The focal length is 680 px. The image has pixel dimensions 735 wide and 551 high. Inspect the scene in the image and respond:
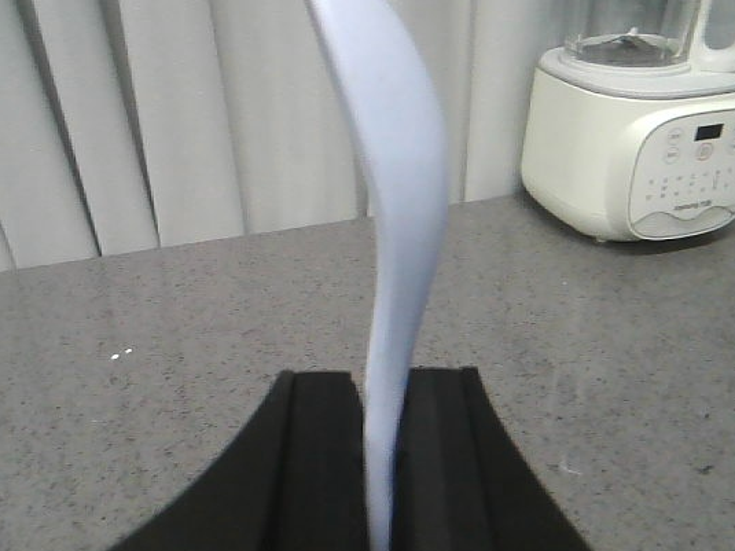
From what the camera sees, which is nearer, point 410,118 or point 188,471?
point 410,118

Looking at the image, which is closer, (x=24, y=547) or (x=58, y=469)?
(x=24, y=547)

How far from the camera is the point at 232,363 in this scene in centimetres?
57.9

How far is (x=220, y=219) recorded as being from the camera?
2.471 ft

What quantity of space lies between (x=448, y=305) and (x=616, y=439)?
200 mm

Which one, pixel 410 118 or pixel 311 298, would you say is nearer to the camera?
pixel 410 118

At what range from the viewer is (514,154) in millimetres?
805

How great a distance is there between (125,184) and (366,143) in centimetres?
66.1

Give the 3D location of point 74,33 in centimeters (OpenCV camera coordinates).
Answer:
(-26.4, -21.9, 61.3)

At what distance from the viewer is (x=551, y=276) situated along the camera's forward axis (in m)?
0.678

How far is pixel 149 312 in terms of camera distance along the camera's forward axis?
64.5cm

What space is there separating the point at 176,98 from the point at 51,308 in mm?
234

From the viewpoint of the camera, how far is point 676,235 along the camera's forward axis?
691 mm

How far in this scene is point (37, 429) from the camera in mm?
521

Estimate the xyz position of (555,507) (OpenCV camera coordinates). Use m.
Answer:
(0.023, 0.028, 0.084)

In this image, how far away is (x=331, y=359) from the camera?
0.578 m

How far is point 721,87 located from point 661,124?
0.256 ft

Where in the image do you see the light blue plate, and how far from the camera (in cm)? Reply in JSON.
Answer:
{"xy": [400, 193], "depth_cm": 9.4}
